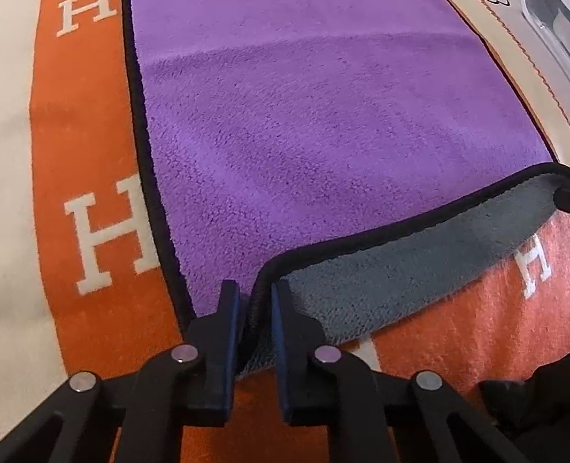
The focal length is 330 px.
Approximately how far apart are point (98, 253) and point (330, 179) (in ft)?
0.369

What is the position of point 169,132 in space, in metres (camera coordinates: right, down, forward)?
(-0.055, -0.047, 0.146)

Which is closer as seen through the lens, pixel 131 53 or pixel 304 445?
pixel 304 445

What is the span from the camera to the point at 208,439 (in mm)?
118

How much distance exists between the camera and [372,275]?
0.144 meters

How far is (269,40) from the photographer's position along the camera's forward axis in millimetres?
172

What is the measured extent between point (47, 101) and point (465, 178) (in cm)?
24.8

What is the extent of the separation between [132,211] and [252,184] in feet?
0.184

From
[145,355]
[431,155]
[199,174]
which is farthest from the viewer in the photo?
[431,155]

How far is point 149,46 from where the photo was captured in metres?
0.157

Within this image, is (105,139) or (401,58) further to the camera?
(401,58)

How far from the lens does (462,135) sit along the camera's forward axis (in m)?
0.183

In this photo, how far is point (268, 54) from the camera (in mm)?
169

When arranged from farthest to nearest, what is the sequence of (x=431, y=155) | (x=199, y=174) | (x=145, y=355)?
(x=431, y=155) > (x=199, y=174) > (x=145, y=355)

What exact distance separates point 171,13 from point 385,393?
224 mm

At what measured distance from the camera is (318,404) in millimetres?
70

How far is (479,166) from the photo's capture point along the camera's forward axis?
0.179 metres

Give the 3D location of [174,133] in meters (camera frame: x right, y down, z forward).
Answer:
(-0.053, -0.047, 0.146)

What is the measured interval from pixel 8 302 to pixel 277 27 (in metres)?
0.217

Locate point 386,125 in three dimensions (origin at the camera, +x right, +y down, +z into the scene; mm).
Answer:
(58, -58, 171)

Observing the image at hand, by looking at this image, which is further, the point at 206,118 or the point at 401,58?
the point at 401,58

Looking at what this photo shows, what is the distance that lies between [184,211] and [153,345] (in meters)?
0.059

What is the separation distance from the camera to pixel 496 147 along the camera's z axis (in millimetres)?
187
